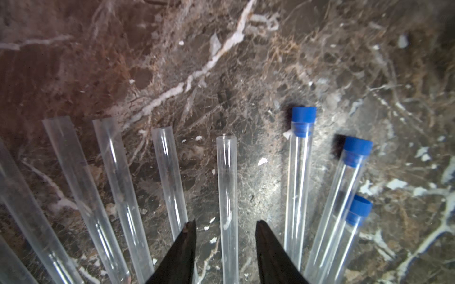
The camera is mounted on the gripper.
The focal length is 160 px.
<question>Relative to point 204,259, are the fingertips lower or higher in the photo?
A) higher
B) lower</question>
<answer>A) higher</answer>
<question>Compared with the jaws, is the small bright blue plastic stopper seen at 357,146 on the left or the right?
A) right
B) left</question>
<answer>A) right</answer>
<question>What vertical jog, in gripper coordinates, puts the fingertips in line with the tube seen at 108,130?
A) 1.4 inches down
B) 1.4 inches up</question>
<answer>B) 1.4 inches up</answer>
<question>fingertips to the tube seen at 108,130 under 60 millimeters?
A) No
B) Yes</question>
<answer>A) No</answer>
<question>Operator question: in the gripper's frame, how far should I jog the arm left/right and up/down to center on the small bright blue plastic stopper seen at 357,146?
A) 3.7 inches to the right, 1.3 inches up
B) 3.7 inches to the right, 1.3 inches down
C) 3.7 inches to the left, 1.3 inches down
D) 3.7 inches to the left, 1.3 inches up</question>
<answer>A) 3.7 inches to the right, 1.3 inches up</answer>
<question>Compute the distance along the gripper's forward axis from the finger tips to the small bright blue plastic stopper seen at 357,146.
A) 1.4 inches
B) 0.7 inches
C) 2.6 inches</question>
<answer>A) 1.4 inches</answer>
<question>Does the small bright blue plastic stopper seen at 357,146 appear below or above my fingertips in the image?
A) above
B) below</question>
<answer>A) above</answer>
